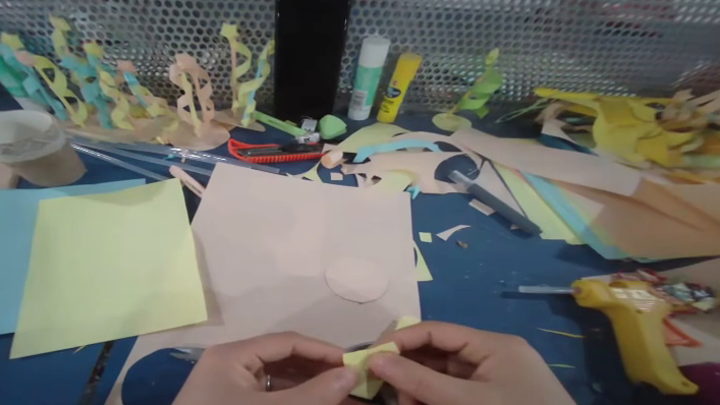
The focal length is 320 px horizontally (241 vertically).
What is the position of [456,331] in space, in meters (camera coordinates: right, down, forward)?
(0.053, 0.096, 0.182)

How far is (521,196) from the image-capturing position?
0.404 meters

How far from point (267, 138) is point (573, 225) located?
1.164 feet

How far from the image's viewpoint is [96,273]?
21.3 centimetres

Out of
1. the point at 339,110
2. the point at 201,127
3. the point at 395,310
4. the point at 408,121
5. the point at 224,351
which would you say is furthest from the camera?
the point at 408,121

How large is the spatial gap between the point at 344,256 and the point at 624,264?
0.258m

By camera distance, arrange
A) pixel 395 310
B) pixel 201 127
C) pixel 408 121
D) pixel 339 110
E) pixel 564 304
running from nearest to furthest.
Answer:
pixel 395 310 → pixel 564 304 → pixel 201 127 → pixel 339 110 → pixel 408 121

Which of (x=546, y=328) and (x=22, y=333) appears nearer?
(x=22, y=333)

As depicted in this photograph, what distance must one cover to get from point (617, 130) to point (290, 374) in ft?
1.763

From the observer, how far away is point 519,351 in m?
0.173

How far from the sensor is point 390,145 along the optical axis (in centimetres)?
41.4

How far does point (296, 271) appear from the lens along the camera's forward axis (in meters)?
0.263

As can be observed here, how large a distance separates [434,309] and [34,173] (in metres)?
0.404

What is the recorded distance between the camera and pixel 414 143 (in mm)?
420

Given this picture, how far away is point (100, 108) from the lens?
1.131 feet

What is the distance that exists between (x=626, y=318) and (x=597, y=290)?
0.030 m

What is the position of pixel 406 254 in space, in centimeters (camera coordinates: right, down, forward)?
(4.1, 6.4, 30.5)

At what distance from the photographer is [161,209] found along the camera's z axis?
0.917 feet

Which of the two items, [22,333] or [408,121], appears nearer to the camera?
[22,333]

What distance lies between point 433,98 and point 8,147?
0.486 meters

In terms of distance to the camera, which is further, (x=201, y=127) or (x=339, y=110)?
(x=339, y=110)

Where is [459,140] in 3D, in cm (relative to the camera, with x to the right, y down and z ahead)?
(11.5, -9.8, 45.4)

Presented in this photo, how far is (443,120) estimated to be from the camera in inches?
19.68
